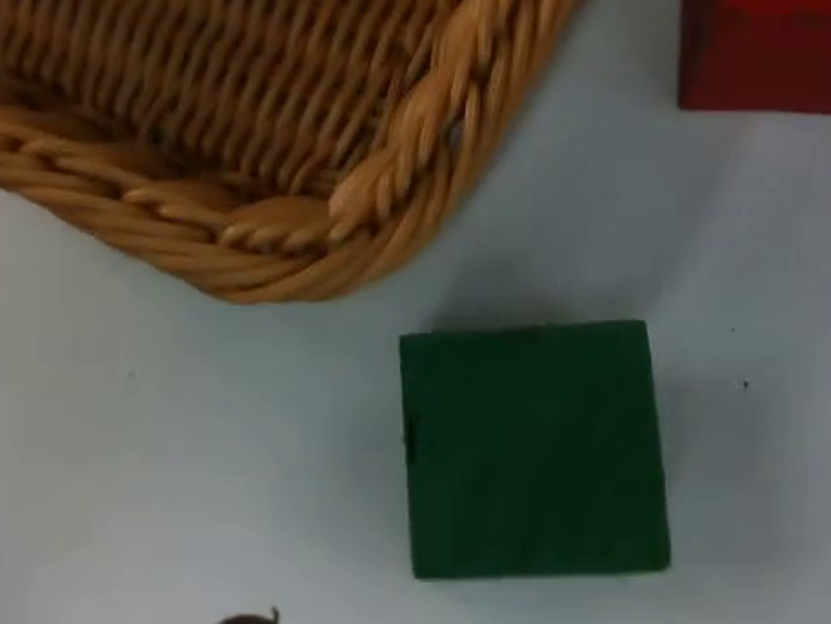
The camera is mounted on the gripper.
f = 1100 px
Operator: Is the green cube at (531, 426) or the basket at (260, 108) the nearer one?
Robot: green cube
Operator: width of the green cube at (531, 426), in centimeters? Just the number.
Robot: 4.8
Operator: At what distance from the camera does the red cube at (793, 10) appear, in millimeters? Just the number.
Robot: 226
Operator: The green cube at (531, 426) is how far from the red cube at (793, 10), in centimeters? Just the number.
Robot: 10.1
